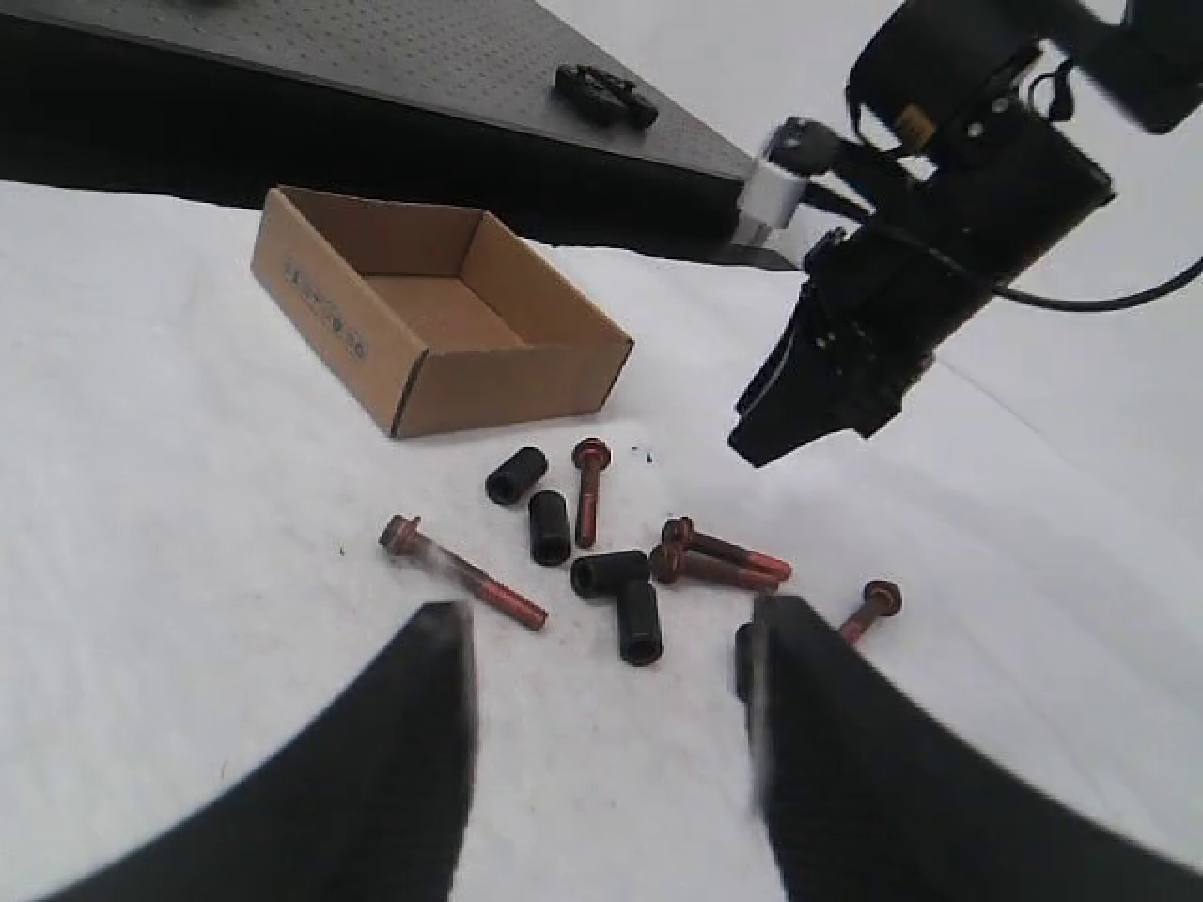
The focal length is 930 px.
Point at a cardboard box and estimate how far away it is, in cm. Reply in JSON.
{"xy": [448, 327], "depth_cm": 55.0}
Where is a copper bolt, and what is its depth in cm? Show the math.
Position in the image: (403, 540)
Edge pixels: (386, 526), (546, 612)
Span in pixels = sqrt((546 - 386)^2 + (612 - 526)^2) = 182 px
Real span: about 7.2 cm
Distance from the camera = focal length * real span / span in pixels = 930 * 7.2 / 182 = 36.8 cm
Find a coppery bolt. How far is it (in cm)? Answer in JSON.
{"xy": [884, 596], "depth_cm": 48.0}
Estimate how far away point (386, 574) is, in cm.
36.2
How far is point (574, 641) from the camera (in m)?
0.374
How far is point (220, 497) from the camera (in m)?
0.359
